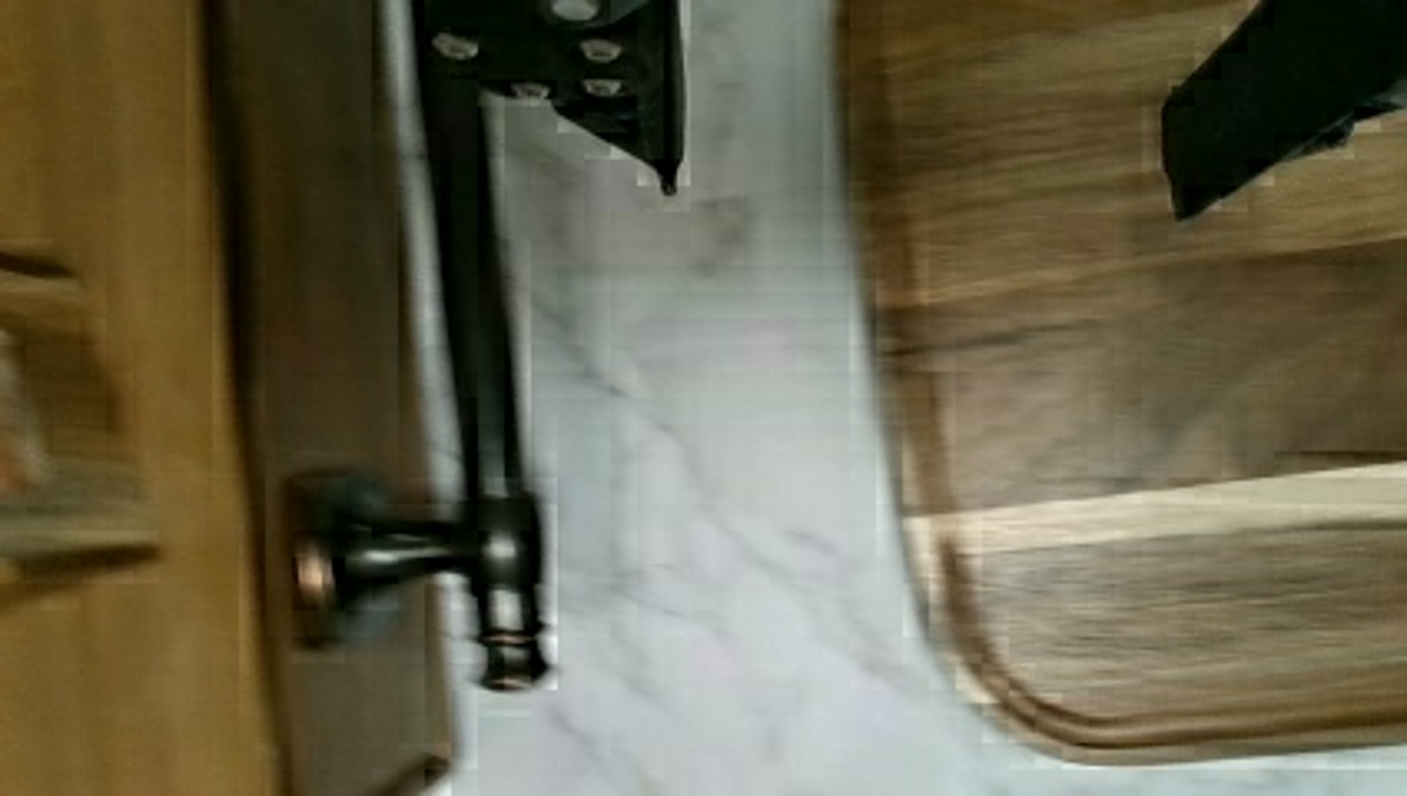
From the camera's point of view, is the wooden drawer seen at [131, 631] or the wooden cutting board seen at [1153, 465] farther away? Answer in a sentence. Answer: From the camera's viewpoint, the farther of the wooden cutting board seen at [1153, 465] and the wooden drawer seen at [131, 631] is the wooden cutting board.
